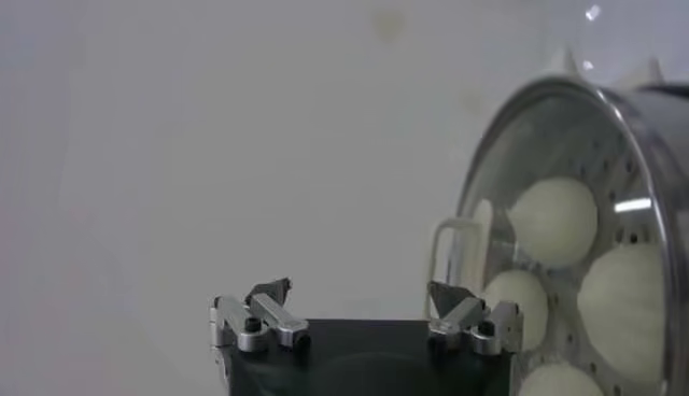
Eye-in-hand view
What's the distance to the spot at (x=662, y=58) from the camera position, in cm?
42.1cm
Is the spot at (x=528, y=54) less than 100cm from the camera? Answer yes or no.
Yes
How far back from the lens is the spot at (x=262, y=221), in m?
0.616m
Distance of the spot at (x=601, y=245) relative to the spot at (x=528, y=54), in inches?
20.7in
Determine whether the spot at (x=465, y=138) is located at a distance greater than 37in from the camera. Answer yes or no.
No
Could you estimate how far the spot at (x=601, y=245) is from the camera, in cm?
27.5cm
